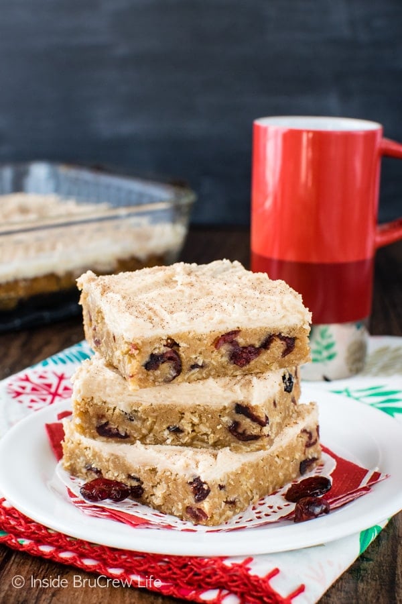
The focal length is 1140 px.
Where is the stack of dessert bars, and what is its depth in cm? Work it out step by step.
Position in the image: (191, 387)
Edges: (163, 266), (222, 522)
Size in pixels = sqrt((222 - 163)^2 + (522 - 266)^2) = 263 px
True size ≈ 8.7 cm
Distance = focal length * true size / size in pixels = 1140 * 8.7 / 263 = 37.7 cm
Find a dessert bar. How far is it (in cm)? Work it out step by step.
Position in the image: (197, 470)
Edges: (69, 472), (316, 462)
Size in pixels = sqrt((316 - 69)^2 + (472 - 462)^2) = 247 px
True size ≈ 8.1 cm
Distance = focal length * true size / size in pixels = 1140 * 8.1 / 247 = 37.4 cm
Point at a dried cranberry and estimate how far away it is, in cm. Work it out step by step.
Position in the image: (104, 490)
Edges: (80, 490), (129, 490)
Size in pixels = 129 - 80 = 49 px
True size ≈ 1.6 cm
Distance = focal length * true size / size in pixels = 1140 * 1.6 / 49 = 37.2 cm
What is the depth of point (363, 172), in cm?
47.6
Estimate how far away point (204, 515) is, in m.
0.36
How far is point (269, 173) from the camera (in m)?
0.48
